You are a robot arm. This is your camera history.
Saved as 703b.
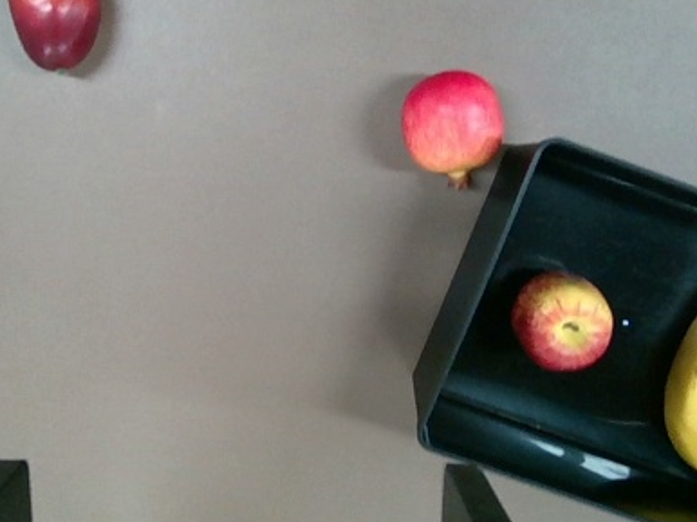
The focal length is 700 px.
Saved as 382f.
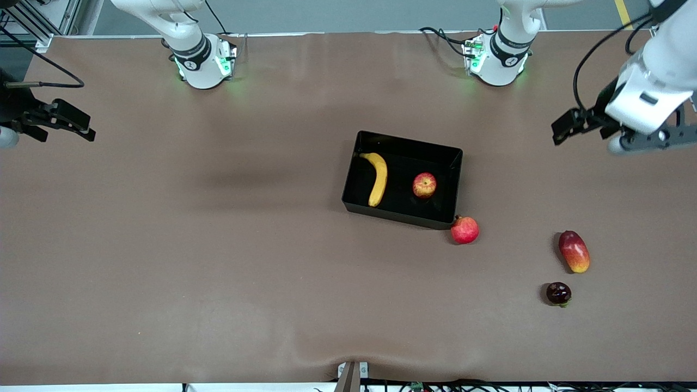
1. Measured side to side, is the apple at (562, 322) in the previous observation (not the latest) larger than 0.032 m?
Yes.
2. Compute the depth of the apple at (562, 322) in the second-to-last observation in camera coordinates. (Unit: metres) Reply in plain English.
From where the picture was taken, the apple at (562, 322) in the second-to-last observation is about 0.527 m away.
